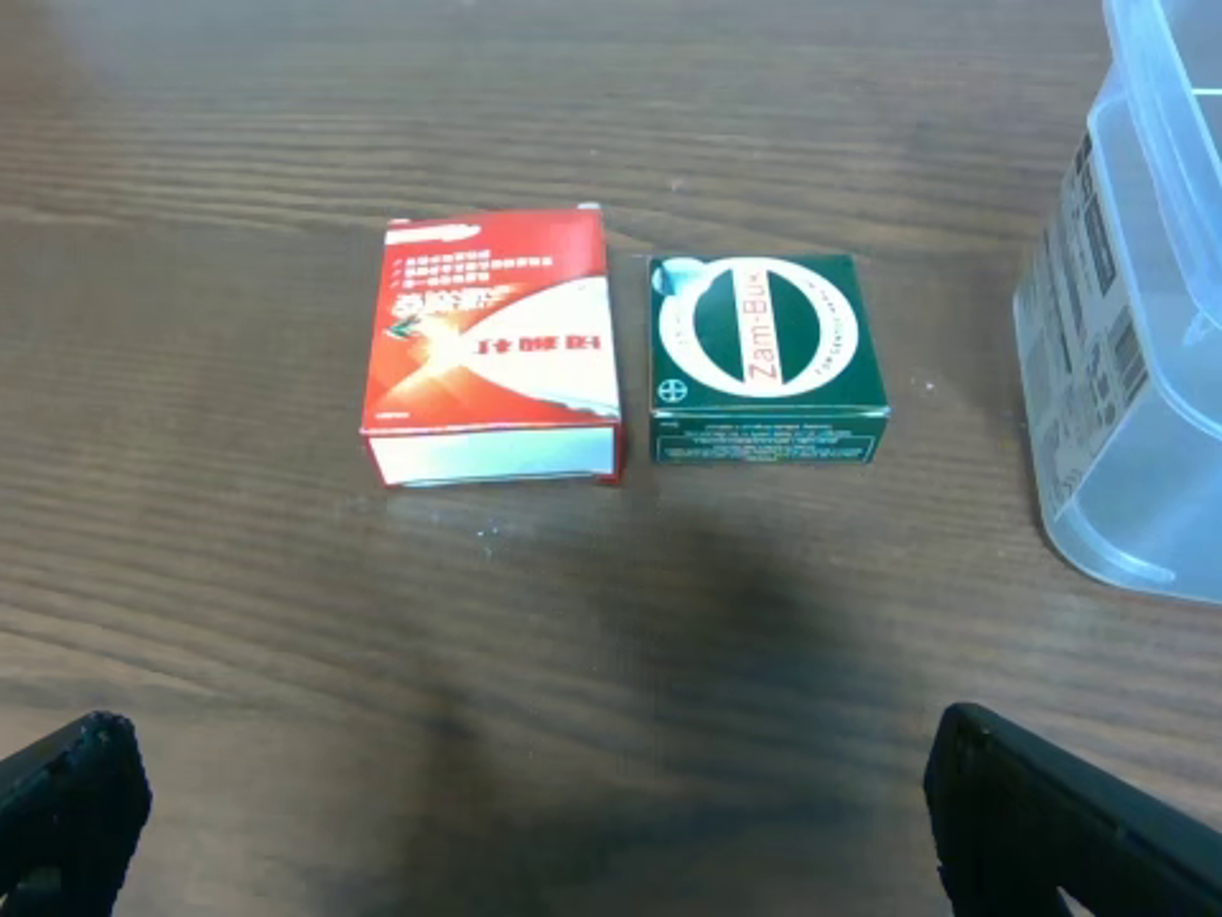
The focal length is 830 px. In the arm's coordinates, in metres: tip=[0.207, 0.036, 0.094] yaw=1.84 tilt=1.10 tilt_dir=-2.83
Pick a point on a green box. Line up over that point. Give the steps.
Green box: at (767, 380)
Spot straight below the gripper: (549, 902)
Offset right in the picture: about 0.063 m
Offset up in the picture: about 0.123 m
Picture right, in the arm's axes = (cos(yaw), sin(yaw)) = (cos(1.84), sin(1.84)) = (-0.266, 0.964)
Picture up, in the arm's axes = (-sin(yaw), cos(yaw)) = (-0.964, -0.266)
Move = offset right * picture right + offset up * picture up = 0.063 * (-0.266, 0.964) + 0.123 * (-0.964, -0.266) = (-0.135, 0.028) m
Target = tip + move = (0.207, 0.036) + (-0.135, 0.028) = (0.072, 0.064) m
Length of the move = sqrt((-0.135)^2 + 0.028^2) = 0.138 m
Already lined up (within 0.02 m)? 0.138 >= 0.02, so no
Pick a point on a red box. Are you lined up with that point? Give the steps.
Red box: at (495, 406)
Spot straight below the gripper: (549, 902)
Offset right in the picture: about -0.011 m
Offset up in the picture: about 0.116 m
Picture right, in the arm's axes = (cos(yaw), sin(yaw)) = (cos(1.84), sin(1.84)) = (-0.266, 0.964)
Picture up, in the arm's axes = (-sin(yaw), cos(yaw)) = (-0.964, -0.266)
Move = offset right * picture right + offset up * picture up = -0.011 * (-0.266, 0.964) + 0.116 * (-0.964, -0.266) = (-0.109, -0.041) m
Target = tip + move = (0.207, 0.036) + (-0.109, -0.041) = (0.098, -0.005) m
Length of the move = sqrt((-0.109)^2 + (-0.041)^2) = 0.116 m
Lined up (within 0.02 m)? 0.116 >= 0.02, so no
